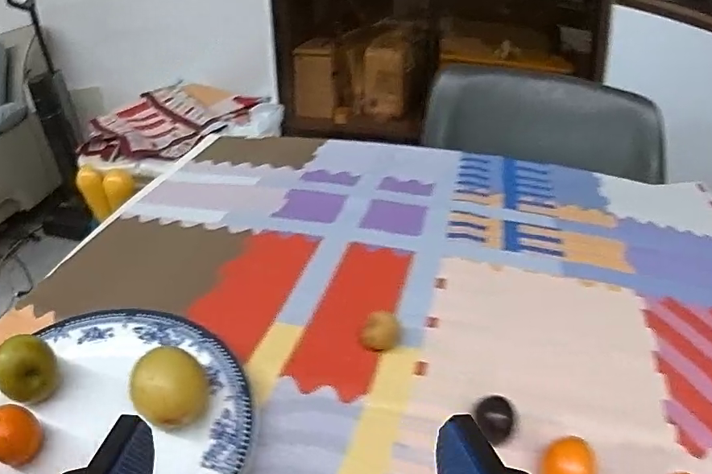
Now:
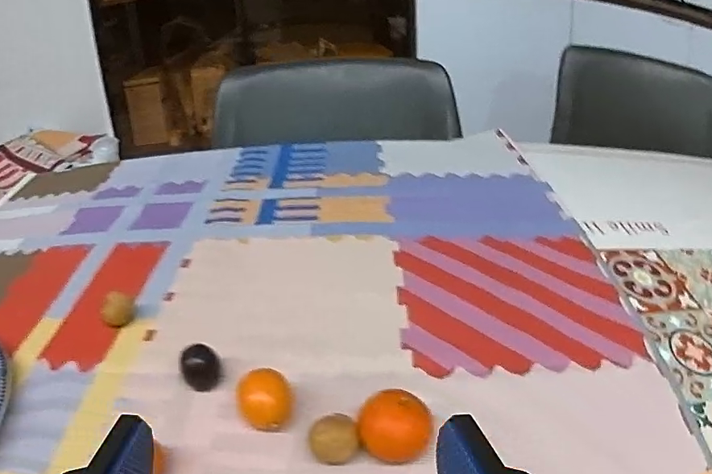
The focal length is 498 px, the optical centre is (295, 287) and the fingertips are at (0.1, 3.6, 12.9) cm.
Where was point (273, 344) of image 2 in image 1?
[551, 398]
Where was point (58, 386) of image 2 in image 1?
[315, 417]
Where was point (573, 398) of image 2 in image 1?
out of view
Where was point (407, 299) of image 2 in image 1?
[662, 367]
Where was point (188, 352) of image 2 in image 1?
[486, 403]
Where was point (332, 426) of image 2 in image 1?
out of view
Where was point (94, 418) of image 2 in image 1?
[371, 467]
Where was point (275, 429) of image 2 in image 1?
out of view
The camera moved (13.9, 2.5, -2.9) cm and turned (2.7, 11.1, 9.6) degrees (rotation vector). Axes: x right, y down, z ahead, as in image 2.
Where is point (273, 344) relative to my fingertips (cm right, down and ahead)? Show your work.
Match in image 1: (551, 398)
Lens distortion: too large to triangulate
Depth by eye: about 34.7 cm
Right of the camera = (x - centre x) * depth / focal length = (273 - 295) * 34.7 / 498 = -1.5 cm
Down from the camera = (y - centre y) * depth / focal length = (344 - 287) * 34.7 / 498 = 4.0 cm
From the fingertips = (right, down, depth) - fingertips = (-1.5, 4.0, 34.7) - (0.1, 3.6, 12.9) = (-1.6, 0.4, 21.8) cm
Between the fingers? no
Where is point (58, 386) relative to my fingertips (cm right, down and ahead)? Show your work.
Match in image 1: (315, 417)
Lens distortion: too large to triangulate
Depth by eye: about 32.3 cm
Right of the camera: about -17.0 cm
Down from the camera: about 7.1 cm
From the fingertips = (right, down, depth) - fingertips = (-17.0, 7.1, 32.3) - (0.1, 3.6, 12.9) = (-17.1, 3.5, 19.4) cm
Between the fingers? no
